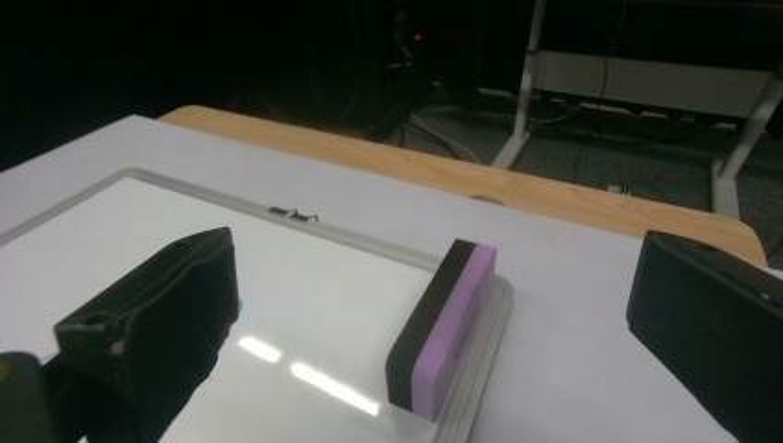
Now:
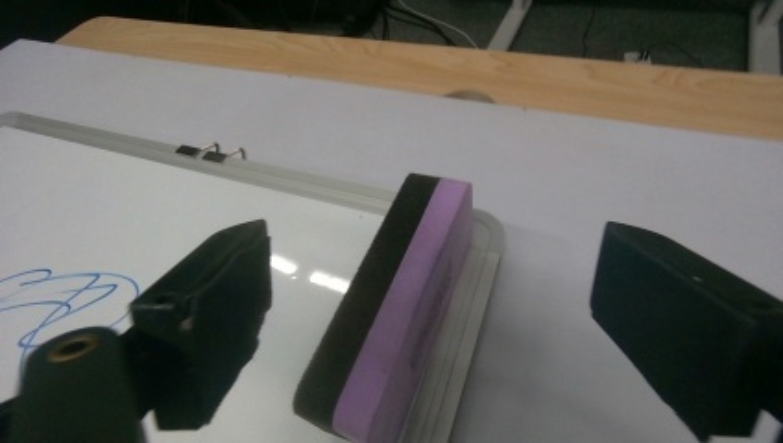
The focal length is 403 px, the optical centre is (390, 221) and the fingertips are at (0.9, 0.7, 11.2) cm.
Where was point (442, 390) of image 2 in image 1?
[470, 386]
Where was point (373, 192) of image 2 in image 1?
[420, 255]
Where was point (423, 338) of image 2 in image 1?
[463, 342]
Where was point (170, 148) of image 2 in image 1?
[264, 208]
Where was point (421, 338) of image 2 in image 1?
[462, 341]
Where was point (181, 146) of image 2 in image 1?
[273, 207]
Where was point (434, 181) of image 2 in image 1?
[473, 245]
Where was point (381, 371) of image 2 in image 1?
[443, 346]
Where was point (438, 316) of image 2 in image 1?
[471, 332]
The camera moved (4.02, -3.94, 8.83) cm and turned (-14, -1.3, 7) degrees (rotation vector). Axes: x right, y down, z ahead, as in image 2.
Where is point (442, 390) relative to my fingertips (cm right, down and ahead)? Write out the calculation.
In image 1: (470, 386)
Lens distortion: small
Without the rotation = (470, 386) rotated by (14, 1.3, -7) degrees = (487, 270)
Disparity in y = 270 - 390 = -120 px
Pixels from centre = 270 - 221 = 49 px
Depth = (focal length × move down - pixels from centre × move ahead) / disparity = (403 × (-3.94) - 49 × 8.83) / (-120) = (-1587.82 - 432.67) / (-120) = -2020.49 / (-120) = 16.8 cm
Right of the camera = (x - centre x) × depth / focal length = (442 - 390) × 16.8 / 403 = 2.2 cm
Down from the camera = (y - centre y) × depth / focal length = (390 - 221) × 16.8 / 403 = 7.0 cm
Offset = (right, down, depth) - fingertips = (2.2, 7.0, 16.8) - (0.9, 0.7, 11.2) = (1.3, 6.3, 5.6) cm
Between the fingers? no
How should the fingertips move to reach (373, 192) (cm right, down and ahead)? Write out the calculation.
In image 1: (420, 255)
Lens distortion: small
Without the rotation = (420, 255) rotated by (14, 1.3, -7) degrees = (427, 152)
Disparity in x = 427 - 373 = 54 px
Pixels from centre = 427 - 390 = 37 px
Depth = (focal length × move right - pixels from centre × move ahead) / disparity = (403 × 4.02 - 37 × 8.83) / 54 = (1620.06 - 326.71) / 54 = 1293.35 / 54 = 24.0 cm
Right of the camera = (x - centre x) × depth / focal length = (373 - 390) × 24.0 / 403 = -1.0 cm
Down from the camera = (y - centre y) × depth / focal length = (192 - 221) × 24.0 / 403 = -1.7 cm
Offset = (right, down, depth) - fingertips = (-1.0, -1.7, 24.0) - (0.9, 0.7, 11.2) = (-1.9, -2.4, 12.8) cm
Between the fingers? no
